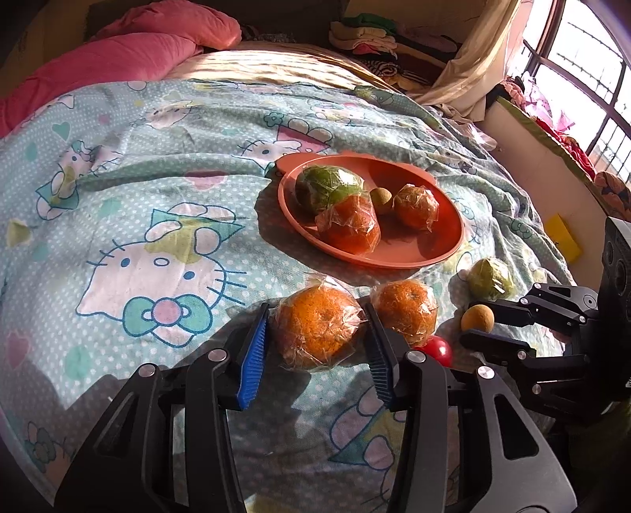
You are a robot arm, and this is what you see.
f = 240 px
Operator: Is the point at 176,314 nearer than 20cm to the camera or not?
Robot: Yes
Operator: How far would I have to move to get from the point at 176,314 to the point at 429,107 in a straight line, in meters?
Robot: 1.635m
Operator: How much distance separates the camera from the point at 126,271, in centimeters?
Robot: 11.5cm
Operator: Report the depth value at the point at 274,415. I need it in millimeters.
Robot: 97mm
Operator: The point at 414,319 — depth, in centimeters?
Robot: 11.5cm
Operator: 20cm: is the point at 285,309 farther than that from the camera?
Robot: No
